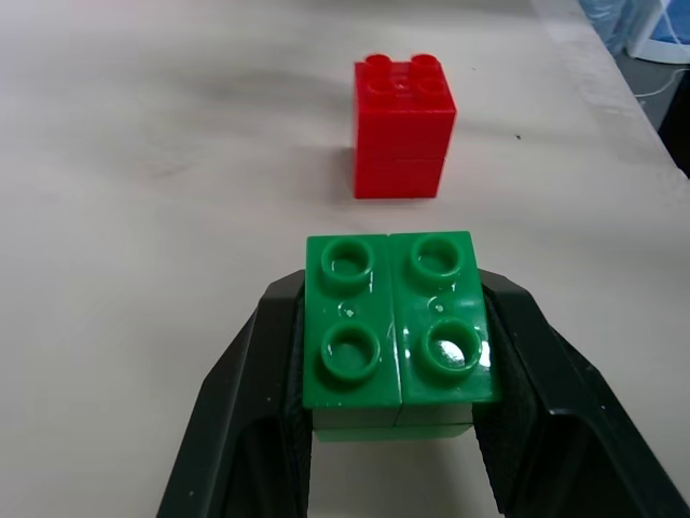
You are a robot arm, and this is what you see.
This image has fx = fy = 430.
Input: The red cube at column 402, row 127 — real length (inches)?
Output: Roughly 1.8 inches.
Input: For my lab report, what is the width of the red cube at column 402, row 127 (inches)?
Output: About 1.2 inches, judging by the image.
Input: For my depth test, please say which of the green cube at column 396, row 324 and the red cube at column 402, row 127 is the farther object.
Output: The red cube is further away.
